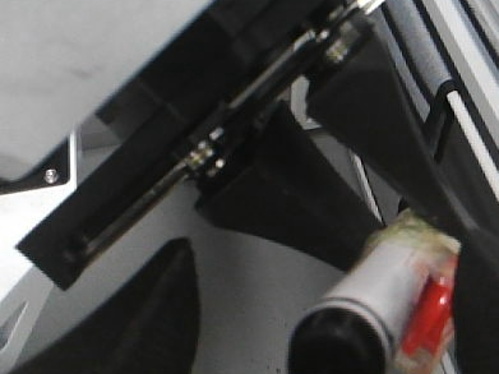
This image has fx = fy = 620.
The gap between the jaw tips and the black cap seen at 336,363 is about 2.3 cm.
